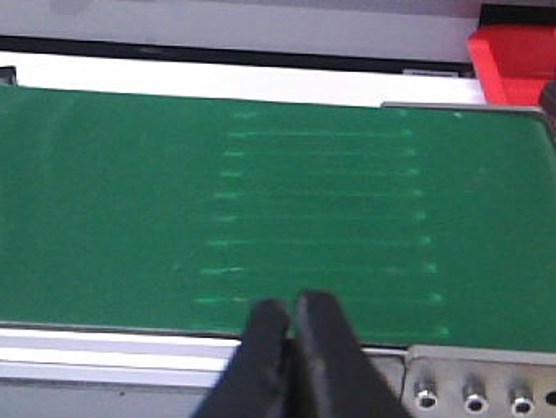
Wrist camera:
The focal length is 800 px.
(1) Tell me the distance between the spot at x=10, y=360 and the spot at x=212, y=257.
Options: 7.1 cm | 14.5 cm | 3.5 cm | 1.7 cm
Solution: 7.1 cm
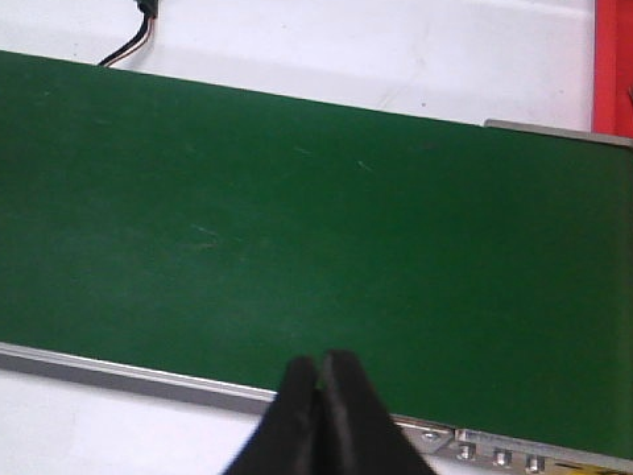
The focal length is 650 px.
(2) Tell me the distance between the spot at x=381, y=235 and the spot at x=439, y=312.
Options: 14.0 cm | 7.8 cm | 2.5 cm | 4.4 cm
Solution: 4.4 cm
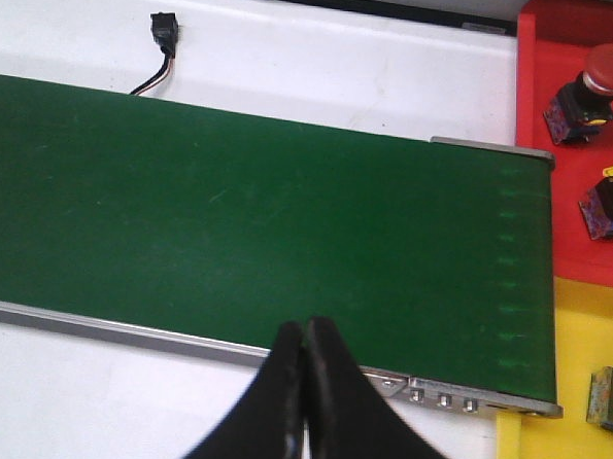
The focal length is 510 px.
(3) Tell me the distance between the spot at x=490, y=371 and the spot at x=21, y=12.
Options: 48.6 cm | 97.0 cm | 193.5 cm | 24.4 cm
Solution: 48.6 cm
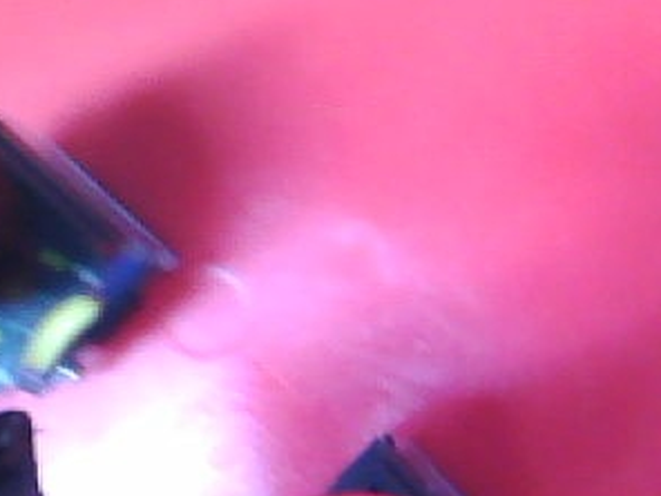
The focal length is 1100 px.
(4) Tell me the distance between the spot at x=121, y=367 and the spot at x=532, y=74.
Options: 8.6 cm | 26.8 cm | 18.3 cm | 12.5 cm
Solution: 8.6 cm
